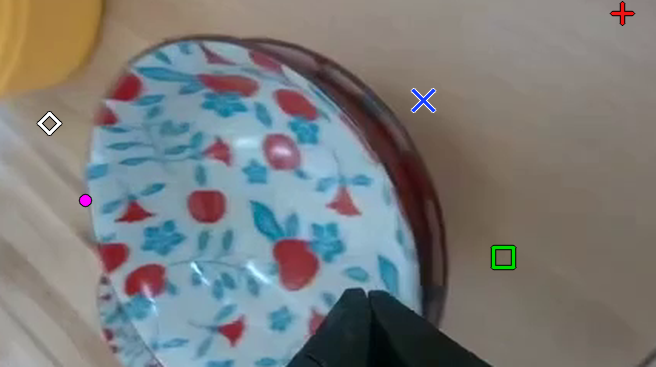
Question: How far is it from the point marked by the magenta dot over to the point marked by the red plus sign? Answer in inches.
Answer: Around 19.4 inches

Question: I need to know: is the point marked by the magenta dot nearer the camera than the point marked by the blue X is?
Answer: No

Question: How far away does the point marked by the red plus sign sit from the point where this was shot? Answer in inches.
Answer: Around 5.7 inches

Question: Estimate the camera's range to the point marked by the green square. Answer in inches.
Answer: Around 6.7 inches

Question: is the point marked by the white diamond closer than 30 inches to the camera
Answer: Yes

